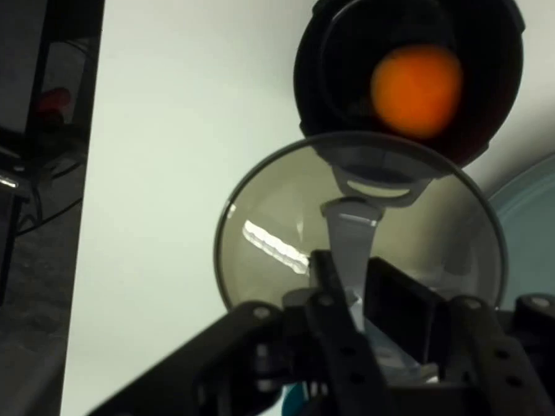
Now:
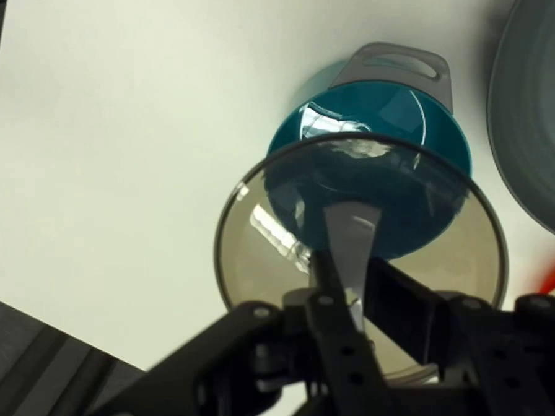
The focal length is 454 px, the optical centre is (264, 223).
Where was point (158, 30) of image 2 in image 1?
[180, 301]
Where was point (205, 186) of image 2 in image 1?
hidden
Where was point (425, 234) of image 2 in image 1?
moved
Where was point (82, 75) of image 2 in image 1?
[129, 334]
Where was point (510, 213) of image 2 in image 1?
hidden
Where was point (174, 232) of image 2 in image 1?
out of view
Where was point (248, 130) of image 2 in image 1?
hidden
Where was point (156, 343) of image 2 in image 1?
out of view
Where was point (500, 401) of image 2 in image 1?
on the gripper
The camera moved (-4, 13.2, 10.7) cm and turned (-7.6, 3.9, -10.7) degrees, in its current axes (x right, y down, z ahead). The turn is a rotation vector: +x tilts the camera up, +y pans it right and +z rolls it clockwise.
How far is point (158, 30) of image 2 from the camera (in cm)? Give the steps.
Same point in image 1: (180, 301)
Lens distortion: small
With the camera's turn undone = (180, 301) rotated by (7.6, -3.9, 10.7) degrees = (141, 221)
Shift in y = 221 - 30 = 191 px
Pixels from centre = 221 - 223 = -2 px
Depth = (focal length * move down - pixels from centre * move ahead) / shift = (454 * 13.2 - (-2) * 10.7) / 191 = (5992.8 - (-21.4)) / 191 = 6014.2 / 191 = 31.5 cm
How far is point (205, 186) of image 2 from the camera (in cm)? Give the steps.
Same point in image 1: hidden, so can't triangulate
Estimated depth ~ 37.3 cm
